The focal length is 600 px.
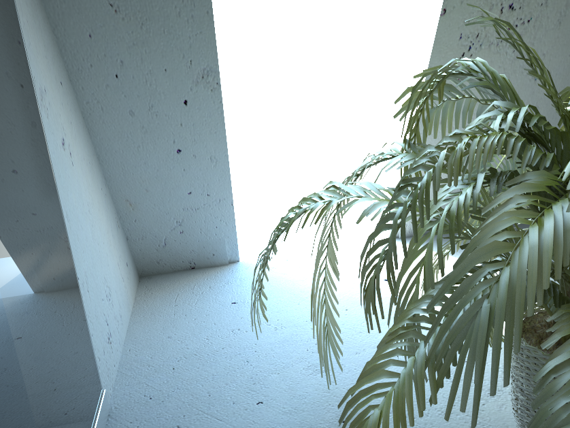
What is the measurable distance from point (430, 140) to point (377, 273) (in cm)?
142

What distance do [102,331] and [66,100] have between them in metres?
0.63

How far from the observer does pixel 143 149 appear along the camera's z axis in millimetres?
1992

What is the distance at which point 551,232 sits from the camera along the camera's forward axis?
79 cm

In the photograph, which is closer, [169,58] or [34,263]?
[34,263]

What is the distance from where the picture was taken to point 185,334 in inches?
77.0

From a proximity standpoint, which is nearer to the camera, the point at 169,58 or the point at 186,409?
the point at 186,409

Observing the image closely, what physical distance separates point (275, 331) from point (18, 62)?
1.06 meters

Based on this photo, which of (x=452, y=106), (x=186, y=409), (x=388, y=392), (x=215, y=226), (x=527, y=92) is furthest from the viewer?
(x=215, y=226)

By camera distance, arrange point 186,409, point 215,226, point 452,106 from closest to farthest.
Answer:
point 452,106
point 186,409
point 215,226

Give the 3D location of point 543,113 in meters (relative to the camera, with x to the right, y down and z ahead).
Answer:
(0.95, -0.37, 2.21)

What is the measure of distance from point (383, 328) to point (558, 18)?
1112 mm

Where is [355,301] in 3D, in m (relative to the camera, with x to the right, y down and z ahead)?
(0.24, 0.30, 2.06)

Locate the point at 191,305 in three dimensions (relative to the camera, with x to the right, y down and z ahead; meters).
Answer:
(-0.34, 0.33, 2.18)

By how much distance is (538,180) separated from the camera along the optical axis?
0.89 meters

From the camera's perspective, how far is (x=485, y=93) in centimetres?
112

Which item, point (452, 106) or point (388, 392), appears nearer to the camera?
point (388, 392)

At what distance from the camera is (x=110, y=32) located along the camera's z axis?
64.8 inches

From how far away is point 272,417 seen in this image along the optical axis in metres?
1.45

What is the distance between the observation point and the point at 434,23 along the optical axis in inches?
72.2

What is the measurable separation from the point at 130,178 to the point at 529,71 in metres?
1.43

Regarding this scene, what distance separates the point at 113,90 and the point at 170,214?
60cm

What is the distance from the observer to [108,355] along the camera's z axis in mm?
1682
